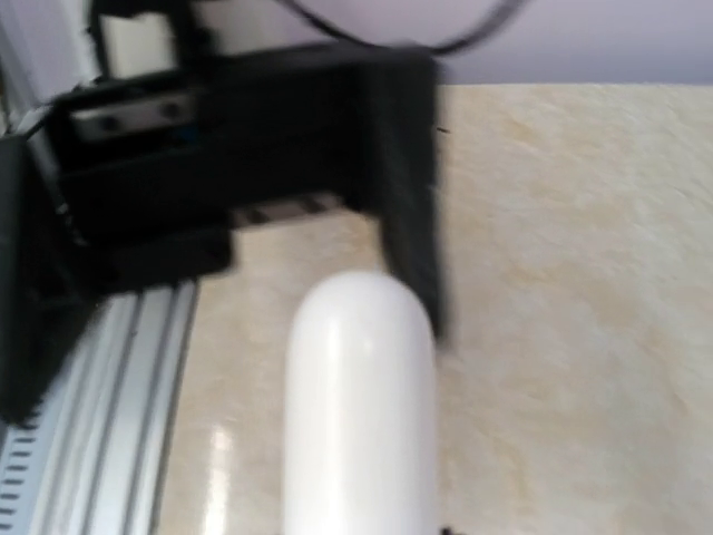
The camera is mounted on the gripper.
(1) Would you say the point at (486, 367) or the point at (453, 245) is farther from the camera?
Solution: the point at (453, 245)
(2) Which of the two, the point at (353, 58) or the point at (558, 35), is further from the camera?
Solution: the point at (558, 35)
(3) How far apart are the point at (656, 195) and the point at (486, 367) in real space, point to point in centimetres?
Solution: 25.7 centimeters
(4) How far back from the lens is the point at (572, 380) in centimetres?
Solution: 38.4 centimeters
